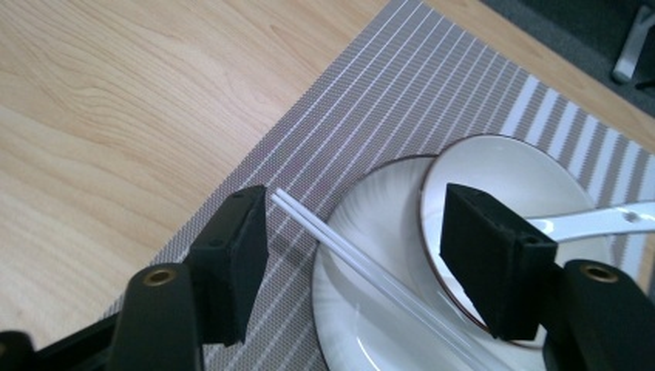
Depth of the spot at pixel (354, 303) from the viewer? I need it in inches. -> Approximately 8.3 in.
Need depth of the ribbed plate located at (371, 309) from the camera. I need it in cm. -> Estimated at 21.2 cm.
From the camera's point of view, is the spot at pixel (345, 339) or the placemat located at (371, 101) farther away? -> The more distant is the placemat located at (371, 101).
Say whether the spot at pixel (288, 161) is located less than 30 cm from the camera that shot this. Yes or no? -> Yes.
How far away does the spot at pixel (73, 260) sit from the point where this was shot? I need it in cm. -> That's 19.5 cm.
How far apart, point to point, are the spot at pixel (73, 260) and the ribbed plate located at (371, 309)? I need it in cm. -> Best guess: 18.1 cm.
